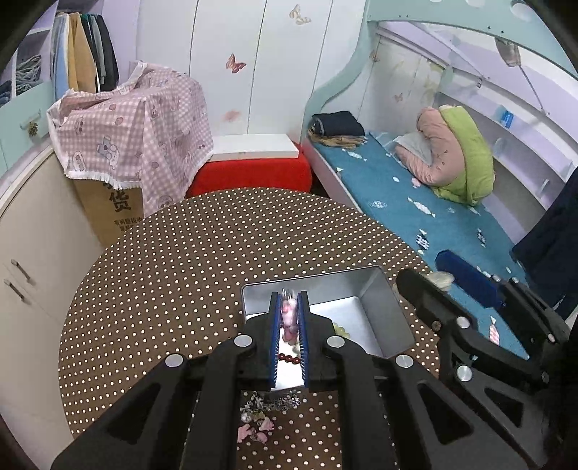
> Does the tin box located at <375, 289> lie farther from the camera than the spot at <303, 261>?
no
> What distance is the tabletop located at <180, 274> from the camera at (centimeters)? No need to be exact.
26 centimeters
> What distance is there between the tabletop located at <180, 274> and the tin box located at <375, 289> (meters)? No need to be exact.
0.24 meters
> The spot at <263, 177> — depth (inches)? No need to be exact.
50 inches
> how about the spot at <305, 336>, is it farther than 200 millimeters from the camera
no
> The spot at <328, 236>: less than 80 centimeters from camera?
yes
